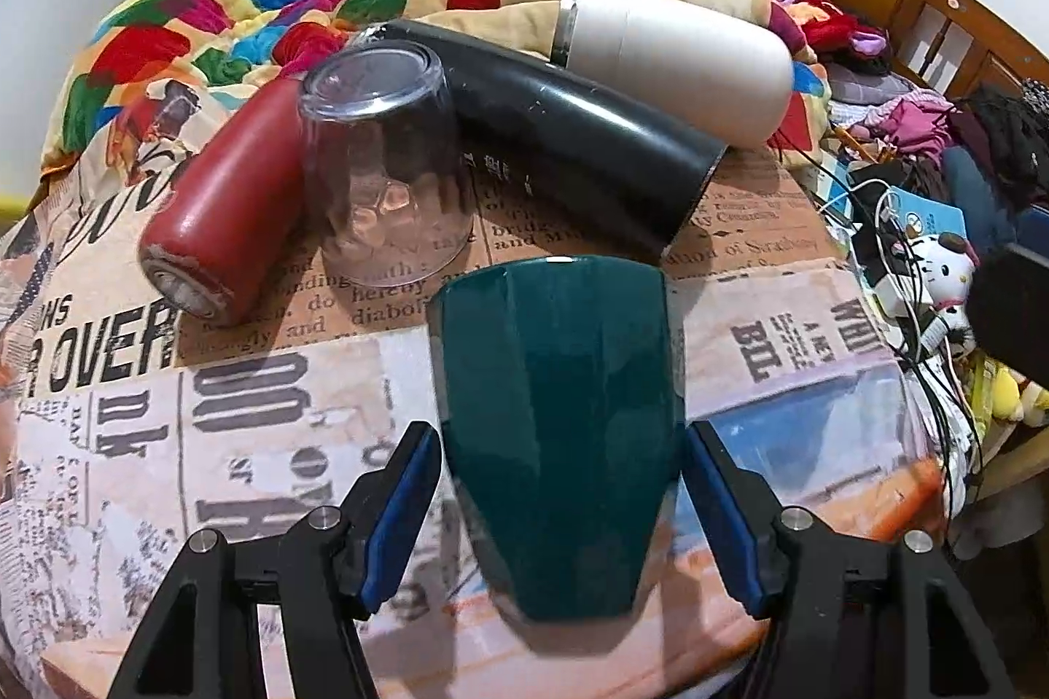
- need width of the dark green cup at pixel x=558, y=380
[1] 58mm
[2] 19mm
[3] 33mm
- [1]
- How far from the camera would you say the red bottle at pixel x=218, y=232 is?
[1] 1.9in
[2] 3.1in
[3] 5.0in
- [3]
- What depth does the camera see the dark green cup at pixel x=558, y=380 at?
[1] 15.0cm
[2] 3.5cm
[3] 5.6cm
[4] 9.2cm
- [4]
